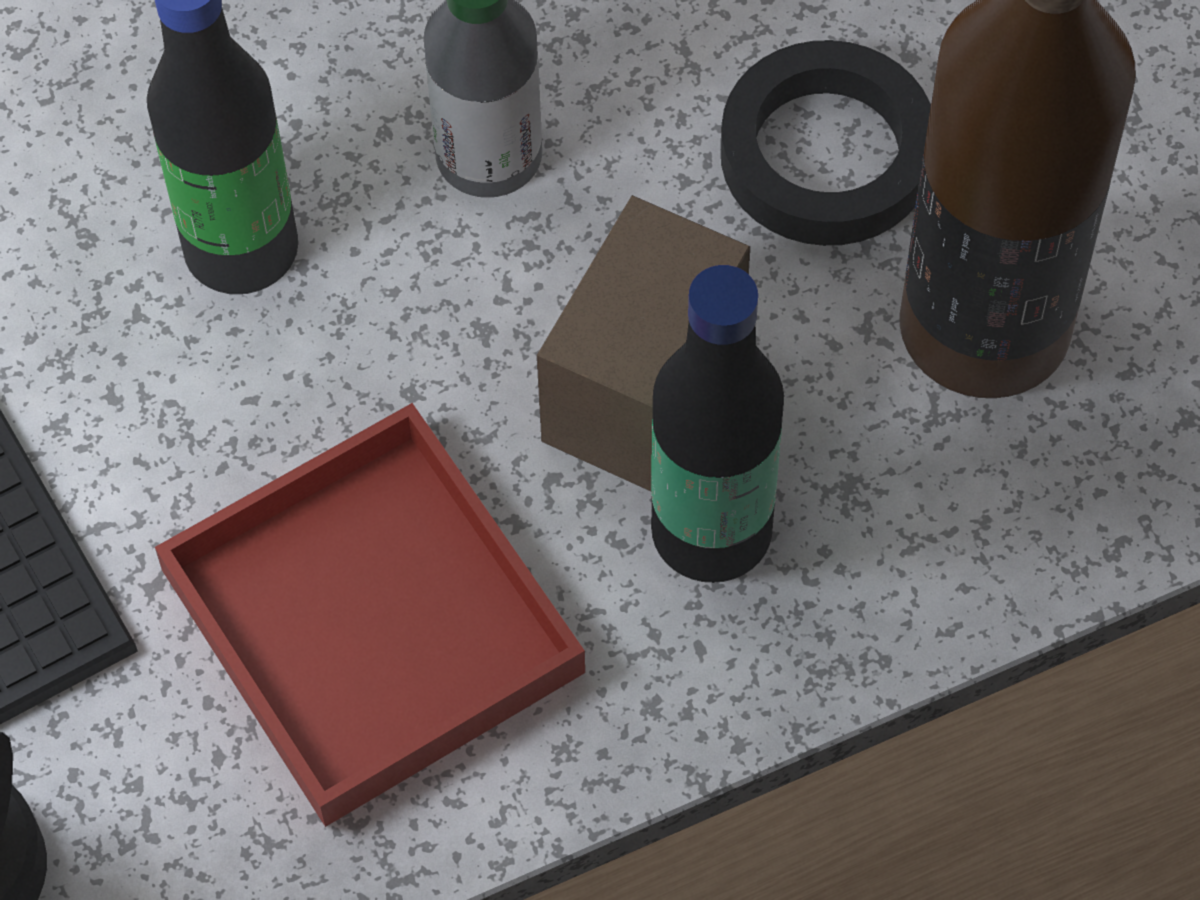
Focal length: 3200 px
Q1. Report the depth value at the bottle near (716, 436). Reply in plain English.
A1. Judging by eye, the bottle near (716, 436) is 1.44m from the camera.

Q2. Estimate the camera's range to the tray near (370, 612). Reply in plain English.
A2. The tray near (370, 612) lies at roughly 1.56m from the camera.

Q3. Is the surface at (239, 618) out past 4m from the camera?
A3. No

